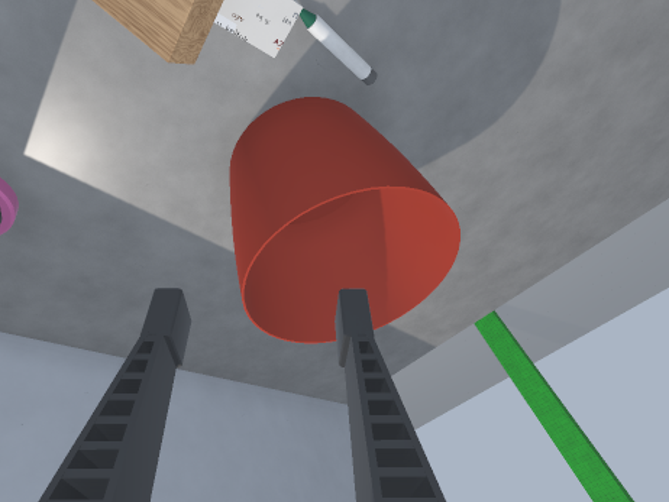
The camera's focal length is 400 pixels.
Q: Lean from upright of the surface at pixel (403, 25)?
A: Approx. 90°.
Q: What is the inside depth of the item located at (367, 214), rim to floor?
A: Approx. 184 millimeters.
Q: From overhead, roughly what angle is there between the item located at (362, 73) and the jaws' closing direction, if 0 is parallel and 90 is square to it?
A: Approx. 41°.
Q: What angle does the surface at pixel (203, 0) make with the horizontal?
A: Approx. 48°.
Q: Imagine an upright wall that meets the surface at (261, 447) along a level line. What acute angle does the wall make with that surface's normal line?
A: Approx. 90°.
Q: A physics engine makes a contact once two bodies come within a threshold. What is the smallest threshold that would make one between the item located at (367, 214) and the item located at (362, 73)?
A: Approx. 30 millimeters.
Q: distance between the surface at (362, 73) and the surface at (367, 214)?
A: Approx. 179 millimeters.
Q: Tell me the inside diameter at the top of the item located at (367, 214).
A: Approx. 207 millimeters.
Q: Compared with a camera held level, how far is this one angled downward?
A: Approx. 40°.
